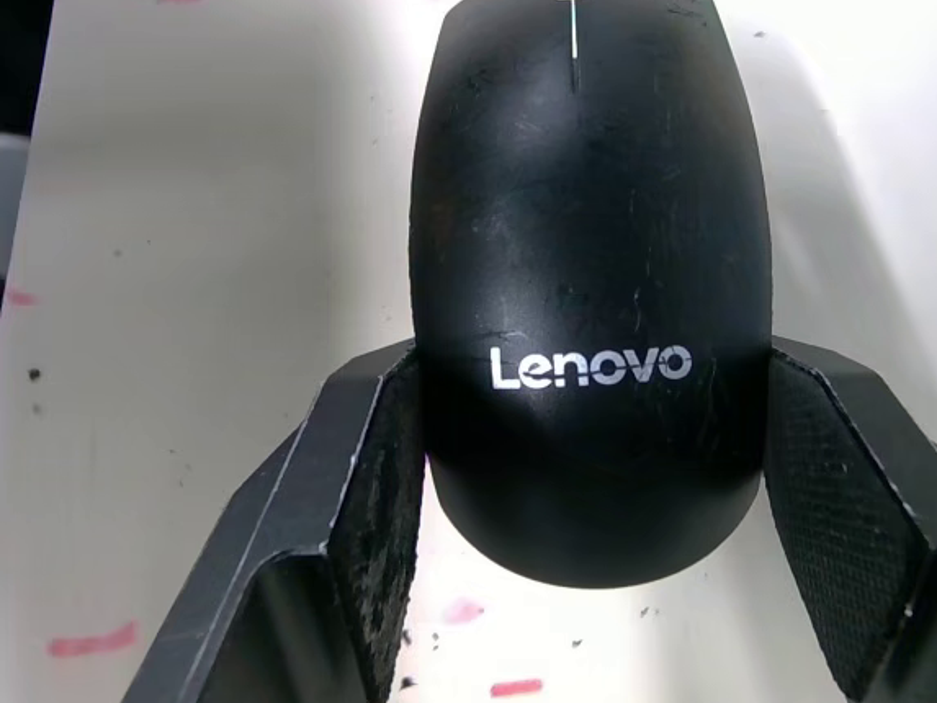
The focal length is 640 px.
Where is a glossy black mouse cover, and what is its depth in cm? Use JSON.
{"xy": [591, 232], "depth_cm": 8.4}
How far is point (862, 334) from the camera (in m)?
0.158
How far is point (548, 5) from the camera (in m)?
0.099
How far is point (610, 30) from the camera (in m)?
0.096
